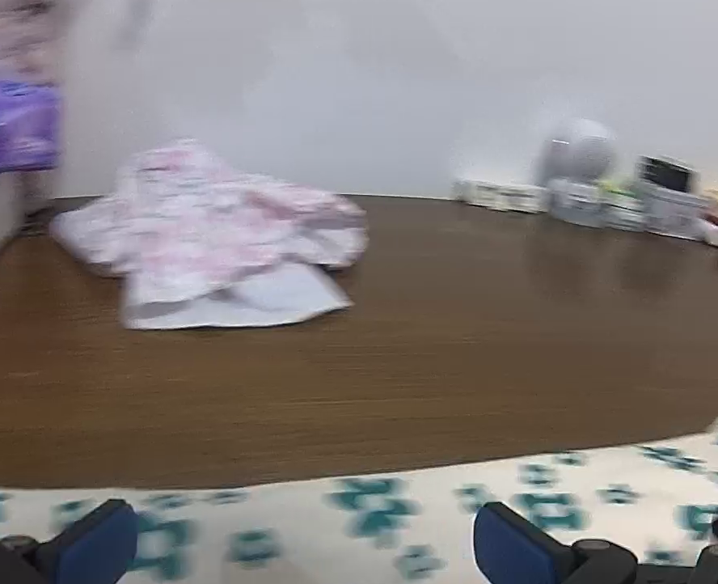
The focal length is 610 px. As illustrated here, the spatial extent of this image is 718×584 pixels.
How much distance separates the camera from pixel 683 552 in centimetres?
19.7

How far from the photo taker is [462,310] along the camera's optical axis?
1.404 feet

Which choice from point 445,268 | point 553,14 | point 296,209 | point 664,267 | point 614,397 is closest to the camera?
point 614,397

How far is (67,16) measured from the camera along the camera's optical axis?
1.887 ft

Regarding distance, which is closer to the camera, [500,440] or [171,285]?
[500,440]

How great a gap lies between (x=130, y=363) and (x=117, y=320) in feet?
0.182

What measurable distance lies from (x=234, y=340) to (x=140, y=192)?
0.564ft

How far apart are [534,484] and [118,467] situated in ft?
0.581

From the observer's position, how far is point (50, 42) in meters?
0.519

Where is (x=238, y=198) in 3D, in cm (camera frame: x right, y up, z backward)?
(-8.8, 7.0, -43.3)

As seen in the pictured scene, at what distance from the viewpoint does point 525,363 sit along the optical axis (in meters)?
0.364

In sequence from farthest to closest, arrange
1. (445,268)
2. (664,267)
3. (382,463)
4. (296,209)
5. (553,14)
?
(553,14) → (664,267) → (445,268) → (296,209) → (382,463)

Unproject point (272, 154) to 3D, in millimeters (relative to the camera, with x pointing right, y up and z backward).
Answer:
(-99, 164, -697)

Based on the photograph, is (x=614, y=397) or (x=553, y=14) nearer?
(x=614, y=397)

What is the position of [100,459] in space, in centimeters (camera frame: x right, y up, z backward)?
(-11.3, -7.1, -23.8)

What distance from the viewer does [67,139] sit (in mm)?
629

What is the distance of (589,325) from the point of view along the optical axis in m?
0.432

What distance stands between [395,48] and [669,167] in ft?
1.351

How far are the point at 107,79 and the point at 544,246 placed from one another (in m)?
0.514

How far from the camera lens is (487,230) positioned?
0.633 meters

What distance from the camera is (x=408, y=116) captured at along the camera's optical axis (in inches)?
28.11

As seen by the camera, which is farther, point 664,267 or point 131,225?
point 664,267

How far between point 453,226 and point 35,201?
0.440 metres
